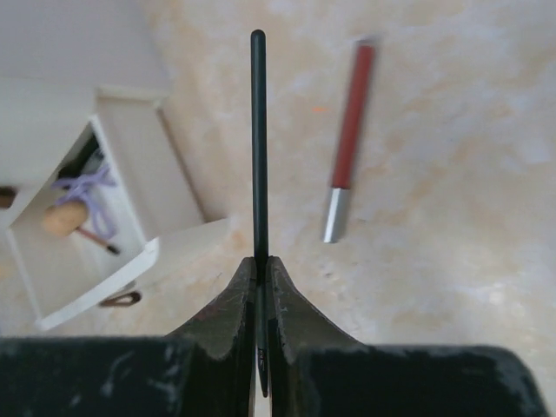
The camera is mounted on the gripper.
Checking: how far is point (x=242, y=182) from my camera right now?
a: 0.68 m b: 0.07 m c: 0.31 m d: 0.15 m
c

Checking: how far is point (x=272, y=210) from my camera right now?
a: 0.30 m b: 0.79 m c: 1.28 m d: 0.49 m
a

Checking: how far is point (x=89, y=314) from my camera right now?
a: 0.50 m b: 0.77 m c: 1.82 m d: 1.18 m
a

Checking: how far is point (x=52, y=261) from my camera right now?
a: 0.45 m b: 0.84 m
a

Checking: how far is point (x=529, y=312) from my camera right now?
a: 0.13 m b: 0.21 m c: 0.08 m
b

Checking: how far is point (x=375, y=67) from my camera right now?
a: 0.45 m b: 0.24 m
b

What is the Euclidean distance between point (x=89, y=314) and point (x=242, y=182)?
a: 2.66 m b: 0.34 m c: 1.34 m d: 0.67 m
b

